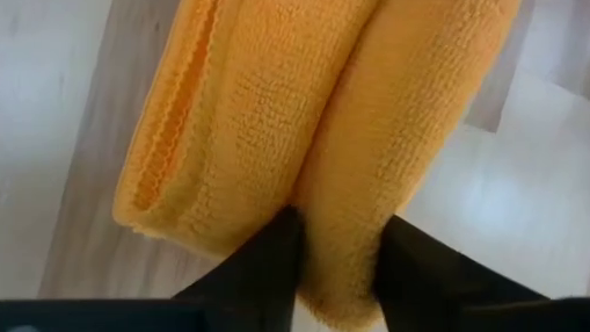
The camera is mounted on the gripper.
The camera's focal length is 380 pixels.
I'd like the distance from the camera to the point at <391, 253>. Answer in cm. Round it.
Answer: 8 cm.
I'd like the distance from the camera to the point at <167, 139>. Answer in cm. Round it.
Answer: 10 cm.
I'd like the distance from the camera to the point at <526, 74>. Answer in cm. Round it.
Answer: 13 cm.
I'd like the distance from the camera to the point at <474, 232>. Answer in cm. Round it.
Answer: 14 cm.
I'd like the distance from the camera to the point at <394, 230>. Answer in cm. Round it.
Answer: 9 cm.
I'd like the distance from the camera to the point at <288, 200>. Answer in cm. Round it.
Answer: 11 cm.
